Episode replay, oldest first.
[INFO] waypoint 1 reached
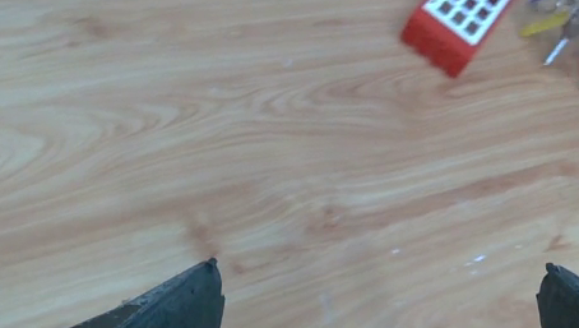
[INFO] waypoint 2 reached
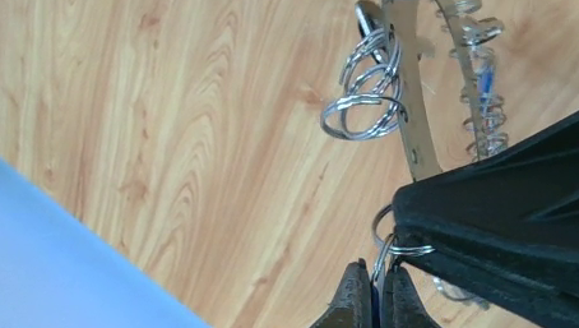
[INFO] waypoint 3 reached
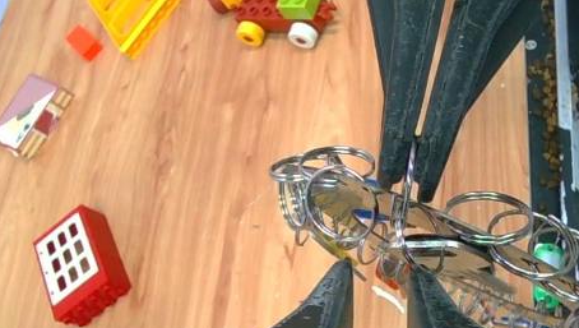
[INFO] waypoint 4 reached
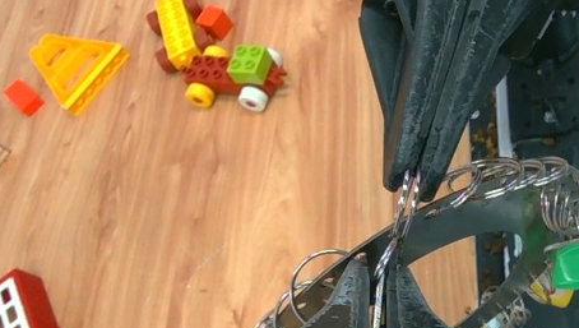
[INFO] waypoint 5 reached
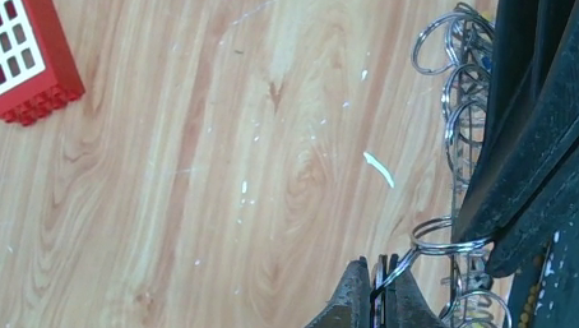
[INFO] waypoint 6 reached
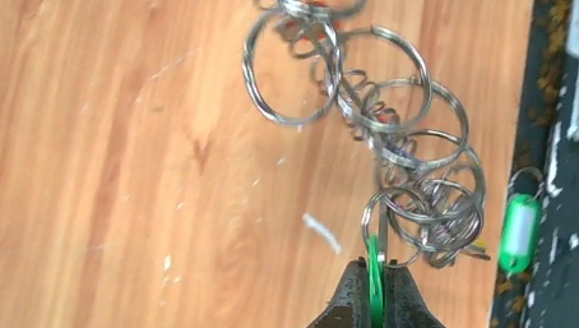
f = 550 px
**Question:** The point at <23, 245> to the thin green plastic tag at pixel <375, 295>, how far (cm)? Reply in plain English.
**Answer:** I'd say 35.9 centimetres.

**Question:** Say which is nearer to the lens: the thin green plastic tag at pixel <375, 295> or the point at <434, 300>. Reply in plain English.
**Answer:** I'd say the thin green plastic tag at pixel <375, 295>.

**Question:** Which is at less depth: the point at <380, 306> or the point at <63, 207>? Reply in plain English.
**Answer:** The point at <380, 306> is nearer.

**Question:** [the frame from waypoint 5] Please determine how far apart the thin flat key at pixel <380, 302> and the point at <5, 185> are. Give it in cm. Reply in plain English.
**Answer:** approx 47.6 centimetres

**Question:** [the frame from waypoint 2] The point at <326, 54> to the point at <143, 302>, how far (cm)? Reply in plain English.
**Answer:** Best guess: 42.5 centimetres.

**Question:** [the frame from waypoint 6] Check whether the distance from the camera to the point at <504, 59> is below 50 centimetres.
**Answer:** Yes

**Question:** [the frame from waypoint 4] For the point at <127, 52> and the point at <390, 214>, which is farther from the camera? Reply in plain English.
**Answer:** That would be the point at <127, 52>.

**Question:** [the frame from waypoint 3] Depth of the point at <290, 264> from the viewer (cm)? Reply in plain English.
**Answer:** I'd estimate 47.4 centimetres.

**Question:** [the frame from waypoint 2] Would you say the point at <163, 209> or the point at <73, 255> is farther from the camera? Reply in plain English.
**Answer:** That would be the point at <73, 255>.

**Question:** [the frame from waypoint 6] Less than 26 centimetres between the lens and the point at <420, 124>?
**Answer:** No

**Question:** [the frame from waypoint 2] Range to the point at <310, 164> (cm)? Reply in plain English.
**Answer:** 49.0 centimetres.

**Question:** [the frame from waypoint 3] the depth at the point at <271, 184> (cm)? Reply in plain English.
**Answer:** Around 51.8 centimetres.

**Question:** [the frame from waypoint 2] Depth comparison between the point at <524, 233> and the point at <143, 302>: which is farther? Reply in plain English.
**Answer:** the point at <143, 302>

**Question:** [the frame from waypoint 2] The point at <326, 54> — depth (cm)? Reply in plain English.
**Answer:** I'd estimate 44.6 centimetres.

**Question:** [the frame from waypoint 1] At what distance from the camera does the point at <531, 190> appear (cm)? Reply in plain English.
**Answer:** The camera is 44.8 centimetres from the point at <531, 190>.

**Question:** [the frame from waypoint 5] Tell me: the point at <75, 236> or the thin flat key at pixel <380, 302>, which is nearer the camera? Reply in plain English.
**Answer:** It looks like the thin flat key at pixel <380, 302> is nearer.

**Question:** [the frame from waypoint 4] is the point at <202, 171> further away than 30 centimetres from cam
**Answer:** Yes

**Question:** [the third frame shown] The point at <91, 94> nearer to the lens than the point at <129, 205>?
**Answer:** No

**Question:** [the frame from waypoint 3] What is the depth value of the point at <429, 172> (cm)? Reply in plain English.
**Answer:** 12.8 centimetres from the camera.

